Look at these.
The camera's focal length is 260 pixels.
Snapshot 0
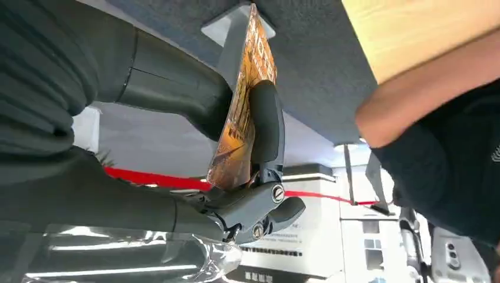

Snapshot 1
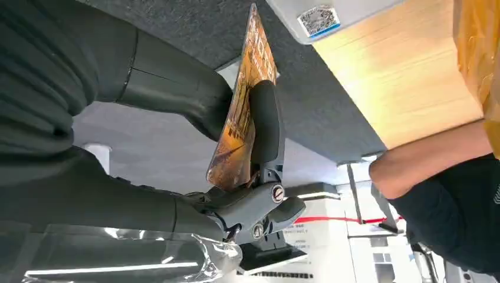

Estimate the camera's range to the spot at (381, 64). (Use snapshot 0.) About 415 millimetres
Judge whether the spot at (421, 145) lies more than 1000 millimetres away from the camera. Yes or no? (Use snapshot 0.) No
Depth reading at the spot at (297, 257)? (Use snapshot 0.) About 5228 millimetres
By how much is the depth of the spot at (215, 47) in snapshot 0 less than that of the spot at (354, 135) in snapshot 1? 1108 millimetres
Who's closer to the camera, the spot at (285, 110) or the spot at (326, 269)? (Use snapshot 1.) The spot at (285, 110)
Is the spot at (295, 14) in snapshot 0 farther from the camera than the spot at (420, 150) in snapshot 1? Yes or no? Yes
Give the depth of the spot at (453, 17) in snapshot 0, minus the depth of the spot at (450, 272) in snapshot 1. -1187 millimetres
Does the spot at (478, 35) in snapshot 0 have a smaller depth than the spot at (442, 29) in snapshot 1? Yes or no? No
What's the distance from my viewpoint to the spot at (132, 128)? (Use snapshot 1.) About 2211 millimetres
